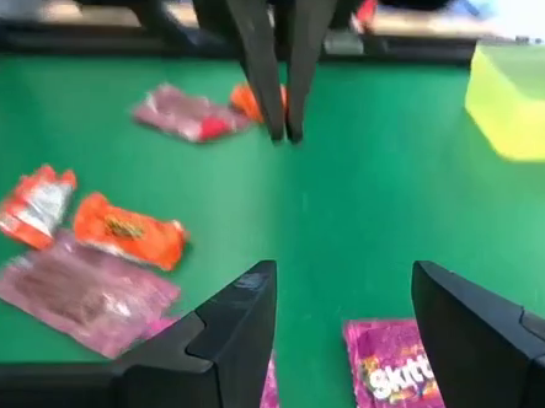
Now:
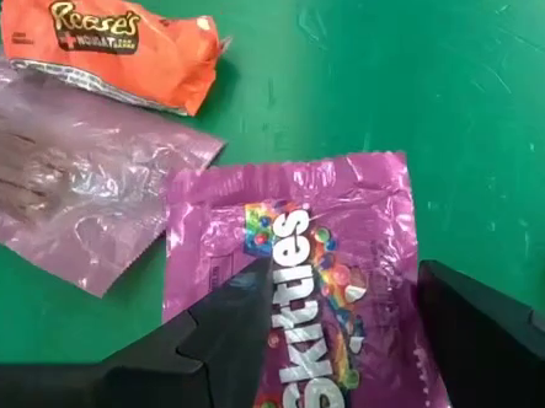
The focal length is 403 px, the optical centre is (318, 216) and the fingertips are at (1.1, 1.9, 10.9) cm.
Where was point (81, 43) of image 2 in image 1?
[117, 234]
